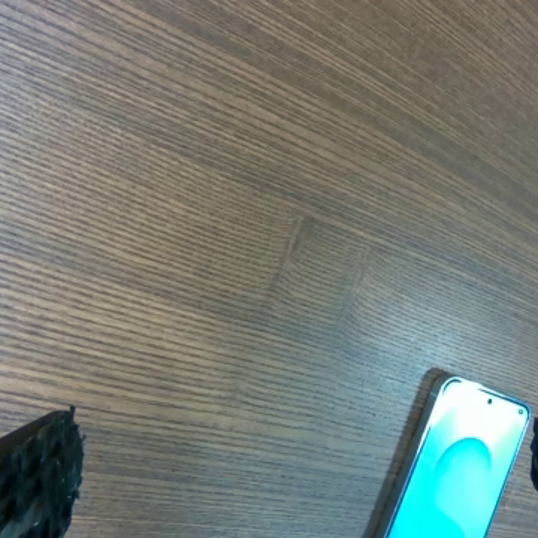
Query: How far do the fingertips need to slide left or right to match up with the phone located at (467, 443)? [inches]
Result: Measured sideways from the fingers, the position of the phone located at (467, 443) is 3.1 inches to the right.
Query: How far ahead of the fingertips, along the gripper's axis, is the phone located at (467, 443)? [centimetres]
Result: The axial distance from the jaws to the phone located at (467, 443) is 11.5 centimetres.
